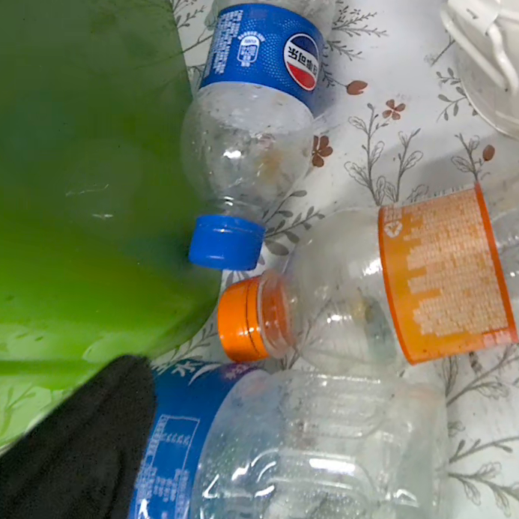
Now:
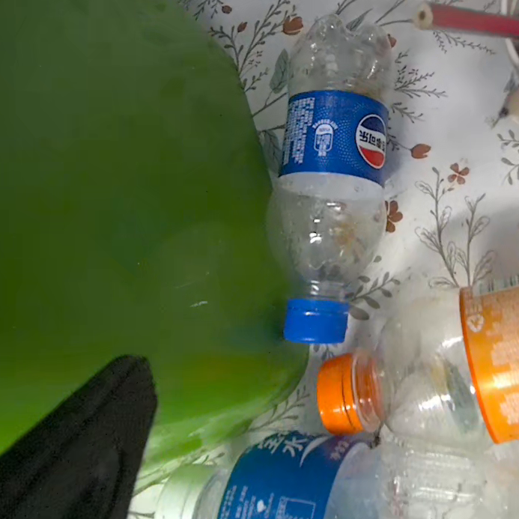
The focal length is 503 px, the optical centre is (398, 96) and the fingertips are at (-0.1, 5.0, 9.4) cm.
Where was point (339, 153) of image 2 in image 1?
[264, 66]
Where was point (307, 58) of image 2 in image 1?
out of view
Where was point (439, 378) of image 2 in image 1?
[358, 310]
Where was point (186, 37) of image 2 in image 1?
out of view
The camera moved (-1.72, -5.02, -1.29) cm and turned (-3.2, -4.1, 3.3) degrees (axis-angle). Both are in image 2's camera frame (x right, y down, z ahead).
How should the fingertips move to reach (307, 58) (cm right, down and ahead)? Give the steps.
Same point in image 1: out of view, so can't triangulate
Depth by eye ≈ 27.4 cm
Right of the camera = (x - centre x) × depth / focal length = (307 - 398) × 27.4 / 503 = -5.0 cm
Down from the camera = (y - centre y) × depth / focal length = (58 - 96) × 27.4 / 503 = -2.1 cm
Offset = (right, down, depth) - fingertips = (-5.0, -2.1, 27.4) - (-0.1, 5.0, 9.4) = (-4.9, -7.1, 18.0) cm
Between the fingers? no
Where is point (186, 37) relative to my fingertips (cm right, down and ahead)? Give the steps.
Same point in image 1: out of view, so can't triangulate
Depth by eye ≈ 30.8 cm
Right of the camera ≈ -13.0 cm
Down from the camera ≈ -3.4 cm
Offset = (right, down, depth) - fingertips = (-13.0, -3.4, 30.8) - (-0.1, 5.0, 9.4) = (-12.9, -8.4, 21.4) cm
Between the fingers? no
